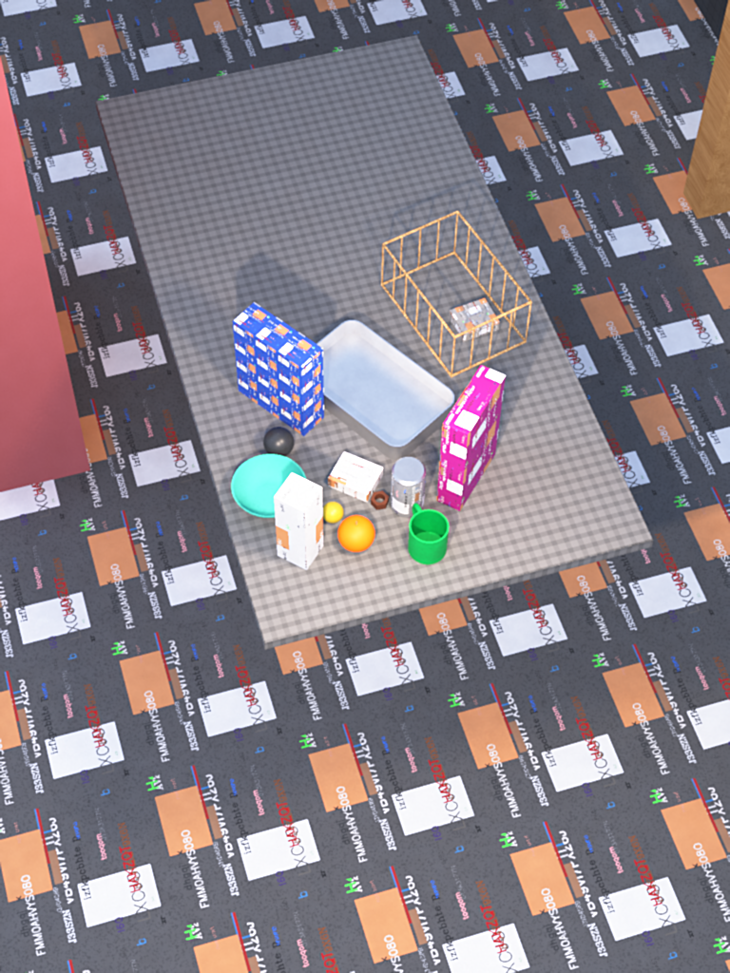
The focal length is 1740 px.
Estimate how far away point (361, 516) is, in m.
3.371
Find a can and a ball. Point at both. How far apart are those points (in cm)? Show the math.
Can: at (407, 486), depth ≈ 334.1 cm
Ball: at (278, 441), depth ≈ 346.5 cm
Gap across the image ≈ 26.8 cm
Depth gap = 346.5 - 334.1 = 12.4 cm
Distance = sqrt(gap across the image^2 + depth gap^2) = sqrt(26.8^2 + 12.4^2) = 29.5 cm
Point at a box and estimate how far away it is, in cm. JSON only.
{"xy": [470, 437], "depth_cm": 325.1}
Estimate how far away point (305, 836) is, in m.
4.000
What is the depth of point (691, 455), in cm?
459.8
